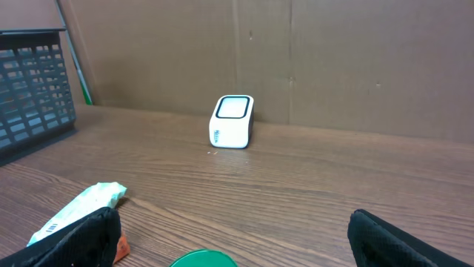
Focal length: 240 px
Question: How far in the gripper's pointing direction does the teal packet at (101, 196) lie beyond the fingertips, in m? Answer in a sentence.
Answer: The approach-axis offset between the TCP and the teal packet at (101, 196) is 0.224 metres.

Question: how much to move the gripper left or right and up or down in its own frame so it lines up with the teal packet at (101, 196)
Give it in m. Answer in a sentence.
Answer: The gripper should go 0.210 metres to the left and 0.173 metres down.

